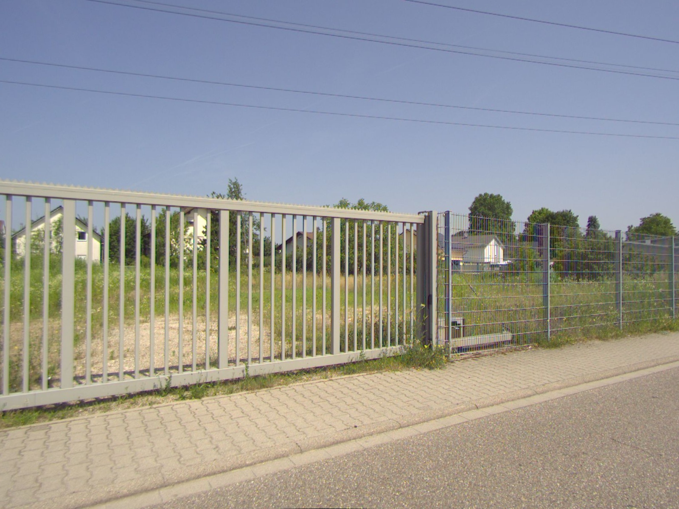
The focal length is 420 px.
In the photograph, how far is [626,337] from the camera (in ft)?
25.7

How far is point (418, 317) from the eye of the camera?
625cm

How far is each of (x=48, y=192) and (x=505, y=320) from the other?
695 cm

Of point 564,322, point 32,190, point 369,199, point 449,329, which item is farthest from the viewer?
point 369,199

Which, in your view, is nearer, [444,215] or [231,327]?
[444,215]

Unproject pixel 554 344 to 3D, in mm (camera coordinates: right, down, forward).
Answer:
(3593, 1452, 7082)

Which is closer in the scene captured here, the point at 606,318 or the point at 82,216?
the point at 82,216

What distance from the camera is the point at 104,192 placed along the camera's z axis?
4049 mm

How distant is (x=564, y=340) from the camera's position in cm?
740

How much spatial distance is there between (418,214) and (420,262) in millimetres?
685

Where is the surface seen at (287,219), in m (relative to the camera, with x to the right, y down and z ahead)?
(-0.65, -0.42, 5.18)

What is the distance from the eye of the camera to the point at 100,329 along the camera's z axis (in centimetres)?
846

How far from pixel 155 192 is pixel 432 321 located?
4.10m

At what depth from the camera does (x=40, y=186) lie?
148 inches

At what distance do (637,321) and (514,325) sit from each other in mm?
3643

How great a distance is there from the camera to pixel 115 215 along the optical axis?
13.6ft

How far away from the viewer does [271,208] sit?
16.5 feet

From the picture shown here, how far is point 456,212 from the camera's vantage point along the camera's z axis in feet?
20.5

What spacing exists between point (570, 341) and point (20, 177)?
8.14 m

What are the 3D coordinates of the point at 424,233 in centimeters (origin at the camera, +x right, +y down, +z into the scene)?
(125, -31, 622)

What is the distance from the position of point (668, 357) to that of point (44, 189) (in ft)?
27.8

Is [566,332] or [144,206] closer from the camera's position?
[144,206]

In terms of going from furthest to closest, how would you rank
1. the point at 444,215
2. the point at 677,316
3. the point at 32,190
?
the point at 677,316
the point at 444,215
the point at 32,190
